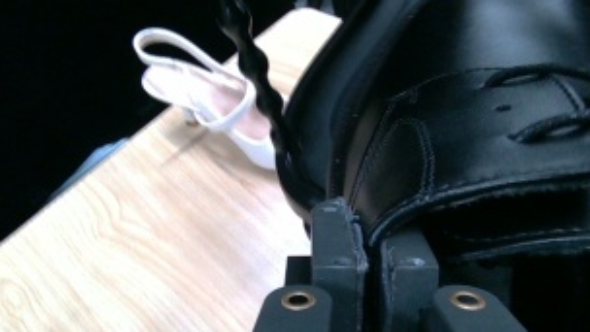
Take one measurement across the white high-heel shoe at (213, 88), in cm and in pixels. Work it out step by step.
Physical size ≈ 6.2 cm
Endpoints: (193, 118), (227, 68)
Apparent size = √((227 − 193)² + (118 − 68)²) = 60 px
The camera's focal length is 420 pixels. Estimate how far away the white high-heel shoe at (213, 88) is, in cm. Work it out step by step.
Depth = focal length × physical size ÷ apparent size = 420 × 6.2 ÷ 60 = 43.4 cm
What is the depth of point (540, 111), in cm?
9.1
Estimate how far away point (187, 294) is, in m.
0.361
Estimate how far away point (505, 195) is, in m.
0.083
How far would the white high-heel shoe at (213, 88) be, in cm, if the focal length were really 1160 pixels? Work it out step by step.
Depth = focal length × physical size ÷ apparent size = 1160 × 6.2 ÷ 60 = 119.9 cm
